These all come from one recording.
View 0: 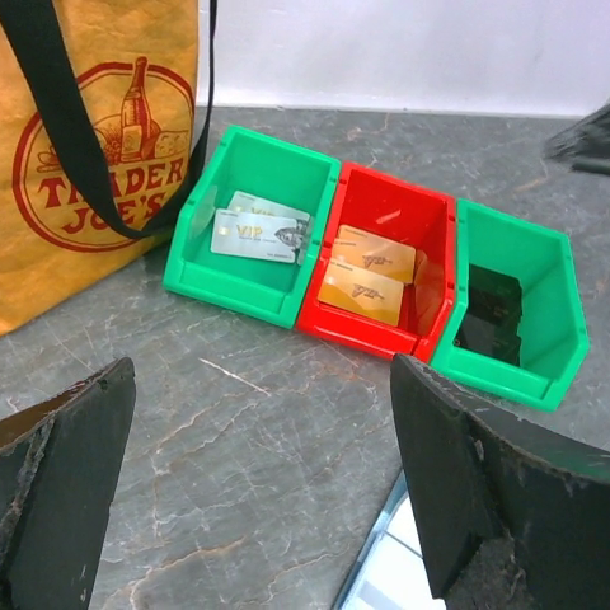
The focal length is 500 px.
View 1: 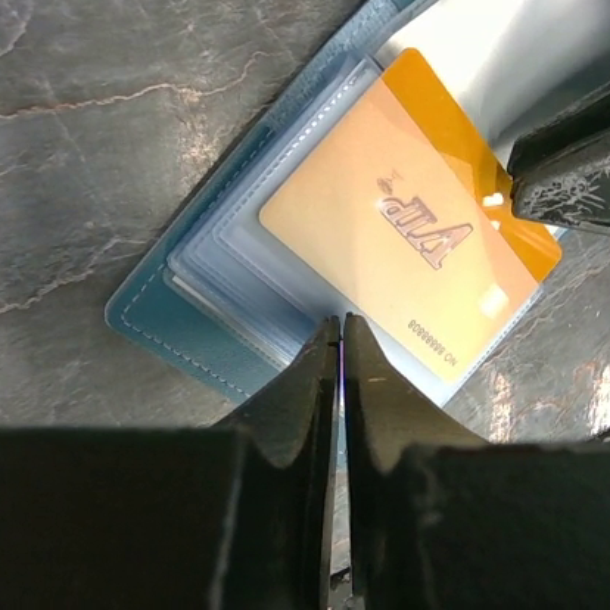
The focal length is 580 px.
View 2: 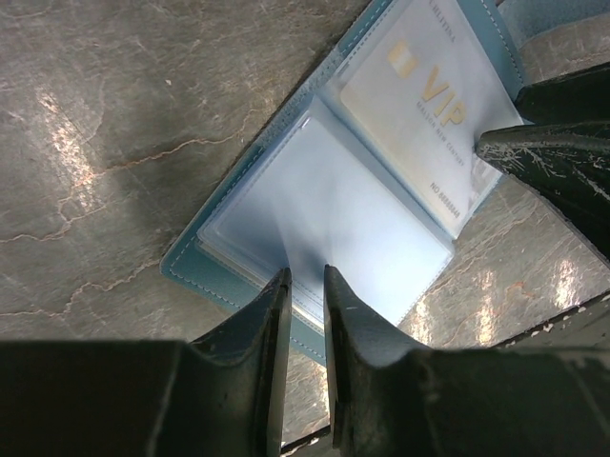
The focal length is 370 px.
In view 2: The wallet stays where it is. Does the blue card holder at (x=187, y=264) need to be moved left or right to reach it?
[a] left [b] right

[b] right

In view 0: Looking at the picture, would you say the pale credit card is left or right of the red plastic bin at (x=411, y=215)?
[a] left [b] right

[a] left

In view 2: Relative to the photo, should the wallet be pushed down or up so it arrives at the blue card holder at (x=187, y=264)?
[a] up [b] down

[b] down

